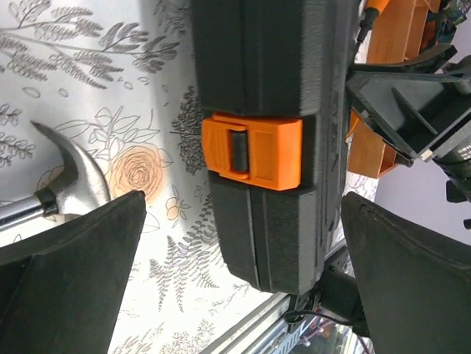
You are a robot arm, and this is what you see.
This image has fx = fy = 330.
**Question:** how far the hammer seen at (79,190) from the orange latch seen at (256,151)
In cm, please. A rough figure will do. Digits only.
**Answer:** 9

**Question:** How long do you think the orange latch is? In cm, please. A rough figure will do. Digits only.
**Answer:** 5

**Question:** From where this photo was taken, how far away is the hammer? In cm, please. A rough figure will do. Digits only.
**Answer:** 15

**Question:** What is the distance between the camera and the orange latch? In cm, please. A rough figure will do. Digits only.
**Answer:** 16

